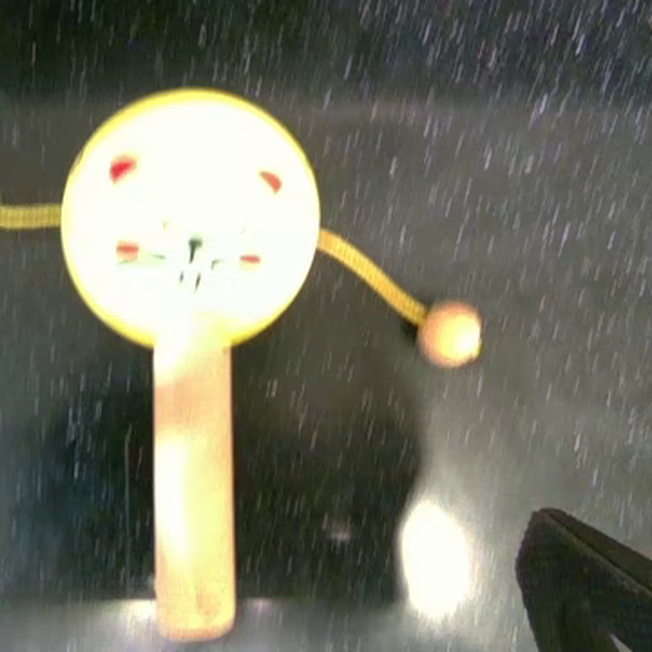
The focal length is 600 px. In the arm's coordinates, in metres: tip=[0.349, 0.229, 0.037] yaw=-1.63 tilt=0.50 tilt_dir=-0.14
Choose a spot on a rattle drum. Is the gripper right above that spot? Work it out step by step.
Rattle drum: at (191, 225)
Where the gripper would land: (238, 491)
Offset right in the picture ≈ -0.011 m
Offset up in the picture ≈ 0.051 m
Picture right, in the arm's axes = (cos(yaw), sin(yaw)) = (cos(-1.63), sin(-1.63)) = (-0.059, -0.998)
Picture up, in the arm's axes = (-sin(yaw), cos(yaw)) = (0.998, -0.059)
Move = offset right × picture right + offset up × picture up = -0.011 × (-0.059, -0.998) + 0.051 × (0.998, -0.059) = (0.052, 0.008) m
New position = tip + move = (0.349, 0.229) + (0.052, 0.008) = (0.401, 0.237) m
Length of the move = √(0.052² + 0.008²) = 0.053 m
Lined up (within 0.02 m)? 0.053 ≥ 0.02, so no
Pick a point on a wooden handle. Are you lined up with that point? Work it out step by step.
Wooden handle: at (192, 489)
Where the gripper would land: (238, 491)
Offset right in the picture ≈ -0.009 m
Offset up in the picture ≈ 0.000 m
Picture right, in the arm's axes = (cos(yaw), sin(yaw)) = (cos(-1.63), sin(-1.63)) = (-0.059, -0.998)
Picture up, in the arm's axes = (-sin(yaw), cos(yaw)) = (0.998, -0.059)
Move = offset right × picture right + offset up × picture up = -0.009 × (-0.059, -0.998) + 0.000 × (0.998, -0.059) = (0.001, 0.009) m
New position = tip + move = (0.349, 0.229) + (0.001, 0.009) = (0.350, 0.238) m
Length of the move = √(0.001² + 0.009²) = 0.009 m
Lined up (within 0.02 m)? 0.009 < 0.02, so yes
